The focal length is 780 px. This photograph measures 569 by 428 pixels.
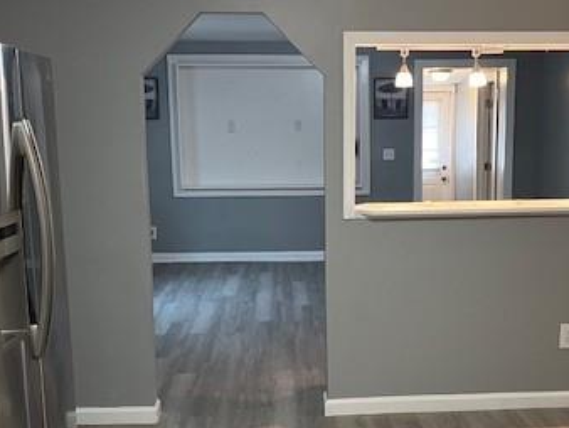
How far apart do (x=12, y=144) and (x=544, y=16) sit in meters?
2.58

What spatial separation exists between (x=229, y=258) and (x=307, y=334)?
2.71 metres

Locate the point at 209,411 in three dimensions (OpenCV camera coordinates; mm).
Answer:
(-395, 1052, 4155)

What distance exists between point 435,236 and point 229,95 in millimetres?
4464

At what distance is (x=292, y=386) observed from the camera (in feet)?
14.8

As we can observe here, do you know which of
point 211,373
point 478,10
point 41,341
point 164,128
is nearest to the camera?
point 41,341

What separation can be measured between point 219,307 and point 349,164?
111 inches

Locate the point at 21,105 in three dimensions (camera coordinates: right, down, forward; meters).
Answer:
(-0.83, -0.34, 2.54)

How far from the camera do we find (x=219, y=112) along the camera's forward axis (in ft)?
26.3

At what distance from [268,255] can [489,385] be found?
4.32 m

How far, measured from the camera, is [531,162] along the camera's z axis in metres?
7.42

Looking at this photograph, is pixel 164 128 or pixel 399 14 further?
pixel 164 128

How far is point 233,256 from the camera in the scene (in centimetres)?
814

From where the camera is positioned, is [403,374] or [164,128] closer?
[403,374]

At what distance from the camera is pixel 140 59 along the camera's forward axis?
12.4ft

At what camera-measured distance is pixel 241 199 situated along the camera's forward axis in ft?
26.5

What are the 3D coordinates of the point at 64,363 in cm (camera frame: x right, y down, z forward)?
(-82, 56, 297)

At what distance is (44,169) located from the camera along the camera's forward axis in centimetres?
274

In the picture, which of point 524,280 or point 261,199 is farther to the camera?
point 261,199

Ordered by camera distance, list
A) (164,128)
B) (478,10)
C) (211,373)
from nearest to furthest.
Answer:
1. (478,10)
2. (211,373)
3. (164,128)

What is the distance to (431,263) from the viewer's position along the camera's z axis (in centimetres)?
394

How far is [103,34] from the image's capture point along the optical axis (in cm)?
378

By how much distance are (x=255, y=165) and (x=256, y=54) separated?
3.64 feet
